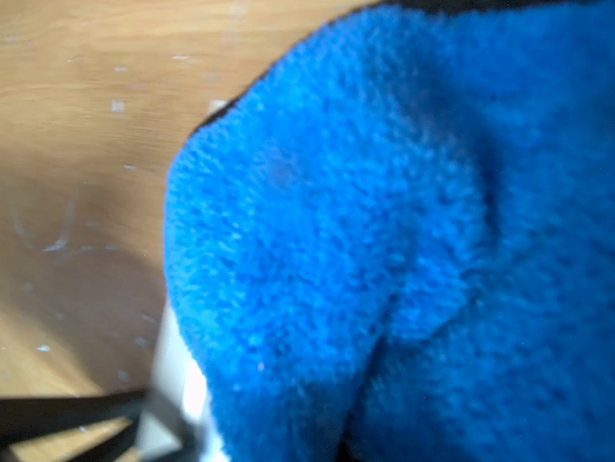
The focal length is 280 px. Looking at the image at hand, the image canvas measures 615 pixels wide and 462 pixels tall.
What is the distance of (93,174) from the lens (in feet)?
0.537

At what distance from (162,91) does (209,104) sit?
34 millimetres

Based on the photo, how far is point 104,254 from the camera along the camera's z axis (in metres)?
0.156

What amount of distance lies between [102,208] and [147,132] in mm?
53

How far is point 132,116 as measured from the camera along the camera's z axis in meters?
0.153

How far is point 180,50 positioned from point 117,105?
53 millimetres

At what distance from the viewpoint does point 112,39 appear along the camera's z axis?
0.533 ft

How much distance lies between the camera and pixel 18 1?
208mm

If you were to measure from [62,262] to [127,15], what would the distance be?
0.149 m

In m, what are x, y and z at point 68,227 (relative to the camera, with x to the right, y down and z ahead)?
(-0.157, -0.002, 0.170)

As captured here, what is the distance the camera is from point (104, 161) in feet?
0.525

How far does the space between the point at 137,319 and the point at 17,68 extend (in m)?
0.223

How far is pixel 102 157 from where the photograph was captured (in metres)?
0.161

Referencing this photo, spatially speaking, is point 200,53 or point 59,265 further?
point 59,265

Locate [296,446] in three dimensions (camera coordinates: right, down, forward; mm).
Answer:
(-3, 48, 66)

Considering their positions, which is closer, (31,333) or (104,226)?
(104,226)

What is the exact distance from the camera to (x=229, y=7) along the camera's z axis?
13.3cm

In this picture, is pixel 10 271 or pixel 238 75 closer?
pixel 238 75

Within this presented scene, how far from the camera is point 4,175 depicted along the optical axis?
205 mm

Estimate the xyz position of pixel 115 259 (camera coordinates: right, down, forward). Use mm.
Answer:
(-111, 15, 152)

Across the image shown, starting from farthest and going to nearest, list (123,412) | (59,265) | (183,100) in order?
1. (59,265)
2. (183,100)
3. (123,412)

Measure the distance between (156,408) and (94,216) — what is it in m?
0.111

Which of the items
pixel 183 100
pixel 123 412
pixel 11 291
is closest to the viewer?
pixel 123 412
